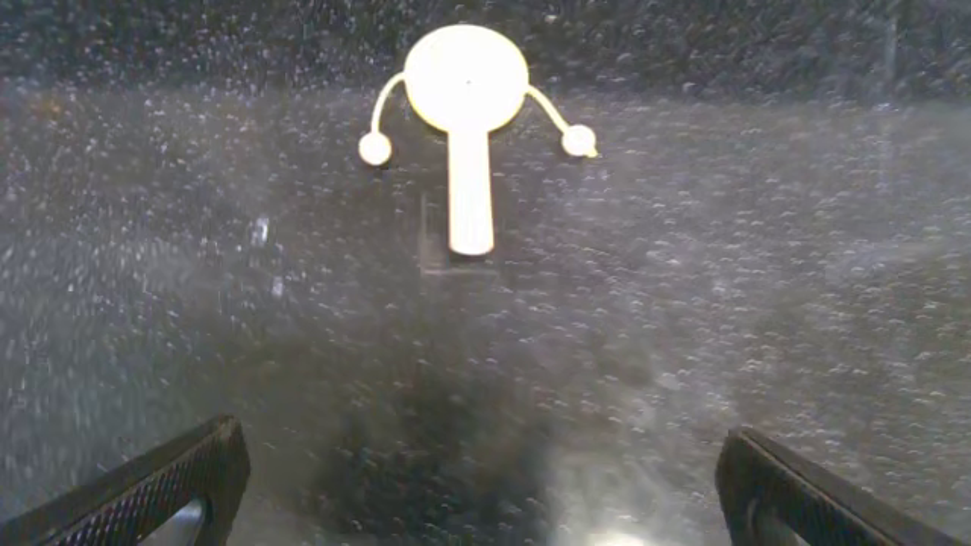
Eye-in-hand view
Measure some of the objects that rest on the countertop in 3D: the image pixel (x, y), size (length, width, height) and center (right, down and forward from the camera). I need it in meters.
- white rattle drum: [466, 82]; [0.079, 0.077, 0.016]; [-0.007, -0.056, 0.201] m

